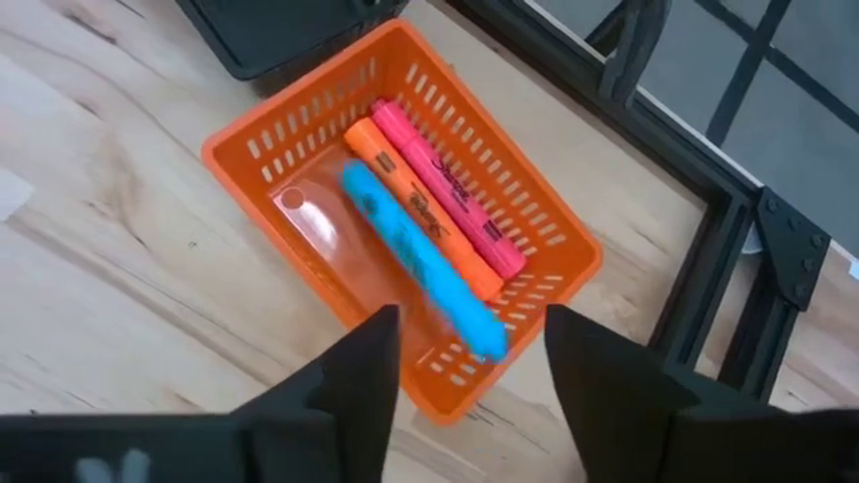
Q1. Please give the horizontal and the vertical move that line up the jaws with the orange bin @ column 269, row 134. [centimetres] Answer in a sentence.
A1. The offset is 8.3 cm to the left and 3.3 cm up.

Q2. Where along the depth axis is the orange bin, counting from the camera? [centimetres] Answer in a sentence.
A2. I'd estimate 19.3 cm.

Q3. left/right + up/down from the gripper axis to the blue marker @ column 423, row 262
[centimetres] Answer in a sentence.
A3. The in-plane displacement from the gripper axis to the blue marker @ column 423, row 262 amounts to 1.4 cm to the left and 2.3 cm down.

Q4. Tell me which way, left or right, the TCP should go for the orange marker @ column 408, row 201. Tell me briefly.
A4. Going by the photo, left.

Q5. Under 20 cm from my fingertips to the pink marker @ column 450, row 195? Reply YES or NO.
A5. YES.

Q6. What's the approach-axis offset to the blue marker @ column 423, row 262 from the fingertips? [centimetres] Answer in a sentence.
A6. The blue marker @ column 423, row 262 is 8.8 cm ahead.

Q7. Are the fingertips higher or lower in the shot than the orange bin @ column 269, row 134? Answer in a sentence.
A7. In the shot, the fingertips appear lower than the orange bin @ column 269, row 134.

